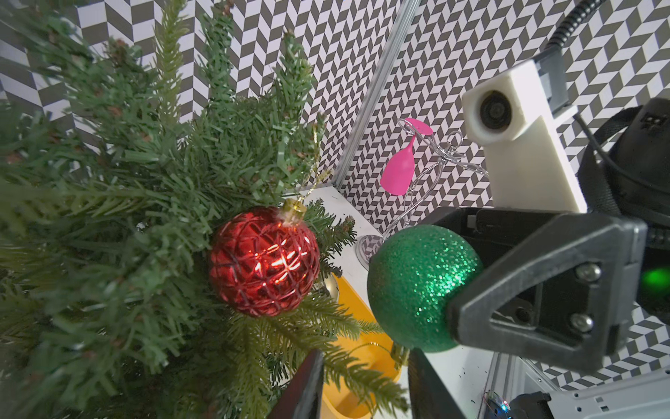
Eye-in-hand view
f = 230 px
The red bauble measures 5.0 cm across.
